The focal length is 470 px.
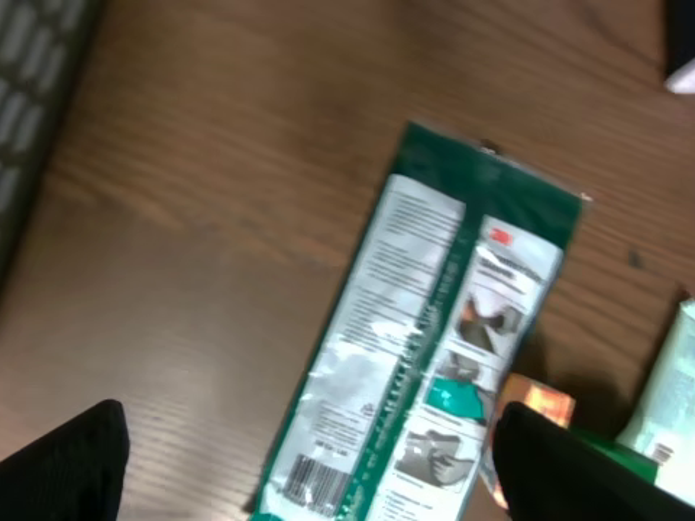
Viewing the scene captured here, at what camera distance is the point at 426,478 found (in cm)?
31.3

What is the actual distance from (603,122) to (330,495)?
32.1cm

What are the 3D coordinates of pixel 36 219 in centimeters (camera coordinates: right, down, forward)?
(-20.3, -2.7, 29.0)

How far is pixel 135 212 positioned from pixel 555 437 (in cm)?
28.8

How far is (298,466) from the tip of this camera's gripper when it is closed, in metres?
0.235

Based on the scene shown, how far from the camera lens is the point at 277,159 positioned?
31.5cm

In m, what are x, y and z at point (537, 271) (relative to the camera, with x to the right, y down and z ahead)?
(0.130, 0.008, 0.334)

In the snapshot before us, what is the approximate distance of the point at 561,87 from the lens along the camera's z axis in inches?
13.63

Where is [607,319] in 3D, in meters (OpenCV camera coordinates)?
(0.185, 0.042, 0.351)

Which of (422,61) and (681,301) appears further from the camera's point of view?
(681,301)

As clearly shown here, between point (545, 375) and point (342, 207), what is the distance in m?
0.186

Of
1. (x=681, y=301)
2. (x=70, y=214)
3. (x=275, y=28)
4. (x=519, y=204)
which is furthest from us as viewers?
(x=681, y=301)

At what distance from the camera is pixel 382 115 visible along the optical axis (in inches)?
12.83

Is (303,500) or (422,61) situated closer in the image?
(303,500)

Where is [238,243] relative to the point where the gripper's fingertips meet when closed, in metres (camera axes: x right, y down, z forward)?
(-0.064, -0.045, 0.216)

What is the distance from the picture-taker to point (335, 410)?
0.310 meters

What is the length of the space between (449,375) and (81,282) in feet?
0.819

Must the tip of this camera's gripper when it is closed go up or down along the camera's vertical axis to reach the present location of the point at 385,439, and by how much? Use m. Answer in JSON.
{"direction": "down", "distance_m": 0.084}

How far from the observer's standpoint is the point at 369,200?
12.77 inches

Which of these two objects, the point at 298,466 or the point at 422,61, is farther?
the point at 422,61

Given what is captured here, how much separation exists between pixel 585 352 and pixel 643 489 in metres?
0.314

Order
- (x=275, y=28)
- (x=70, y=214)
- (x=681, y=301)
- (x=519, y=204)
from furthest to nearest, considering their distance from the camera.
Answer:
(x=681, y=301), (x=519, y=204), (x=275, y=28), (x=70, y=214)

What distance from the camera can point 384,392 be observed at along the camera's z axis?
0.313m

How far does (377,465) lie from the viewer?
0.310 metres

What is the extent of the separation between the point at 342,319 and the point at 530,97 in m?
0.205

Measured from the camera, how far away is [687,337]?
13.36 inches

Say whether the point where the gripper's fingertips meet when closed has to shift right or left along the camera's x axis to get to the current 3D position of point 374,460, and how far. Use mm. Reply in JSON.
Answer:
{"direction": "right", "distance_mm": 26}
